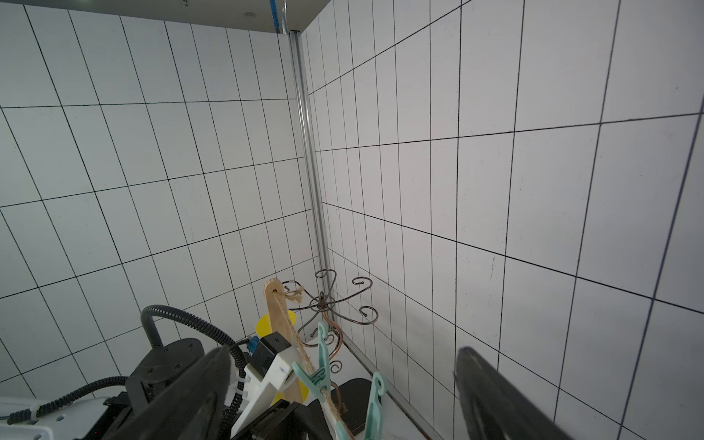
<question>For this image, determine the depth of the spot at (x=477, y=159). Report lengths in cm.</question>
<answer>~36.1 cm</answer>
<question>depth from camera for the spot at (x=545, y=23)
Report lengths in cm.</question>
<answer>~26.5 cm</answer>
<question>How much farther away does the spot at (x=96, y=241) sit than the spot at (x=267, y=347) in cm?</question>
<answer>~31.0 cm</answer>
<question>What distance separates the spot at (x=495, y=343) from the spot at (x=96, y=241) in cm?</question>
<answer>~85.2 cm</answer>
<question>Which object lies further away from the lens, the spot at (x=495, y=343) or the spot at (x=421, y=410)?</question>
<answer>the spot at (x=421, y=410)</answer>
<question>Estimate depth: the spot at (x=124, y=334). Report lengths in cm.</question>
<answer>~62.7 cm</answer>
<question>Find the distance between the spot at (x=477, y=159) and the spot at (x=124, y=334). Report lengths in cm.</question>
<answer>~87.7 cm</answer>
